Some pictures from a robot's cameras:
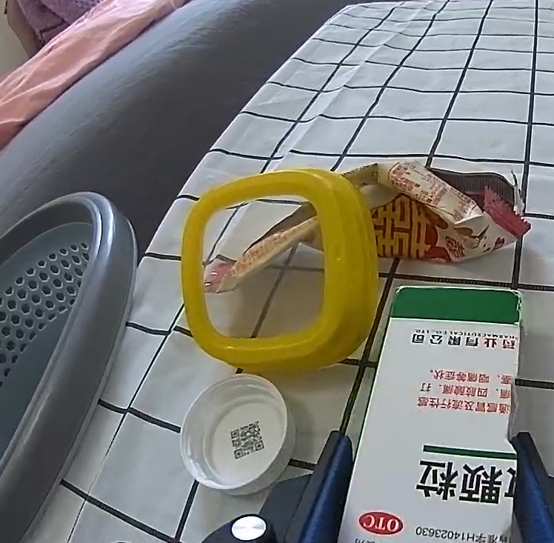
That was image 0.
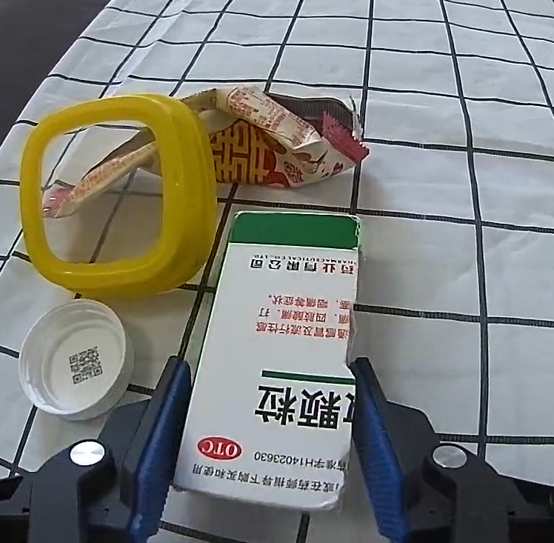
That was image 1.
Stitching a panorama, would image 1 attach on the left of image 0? No
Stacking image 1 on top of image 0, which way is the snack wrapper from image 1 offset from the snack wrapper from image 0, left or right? Left
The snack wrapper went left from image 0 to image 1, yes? Yes
